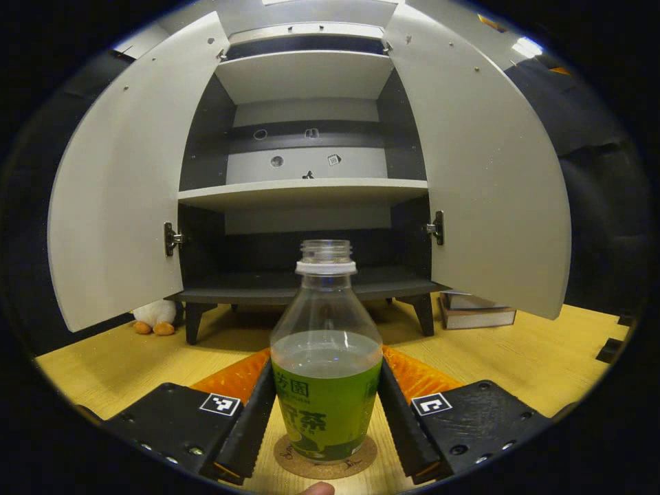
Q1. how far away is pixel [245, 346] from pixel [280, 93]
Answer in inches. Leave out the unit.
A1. 30.3

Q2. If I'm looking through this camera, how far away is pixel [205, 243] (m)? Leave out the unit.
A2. 0.426

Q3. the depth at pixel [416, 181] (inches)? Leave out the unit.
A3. 13.4

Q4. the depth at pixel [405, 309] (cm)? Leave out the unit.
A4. 54.3

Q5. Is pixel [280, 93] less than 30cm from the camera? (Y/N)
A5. N.

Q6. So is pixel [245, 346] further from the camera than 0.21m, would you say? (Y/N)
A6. Y.

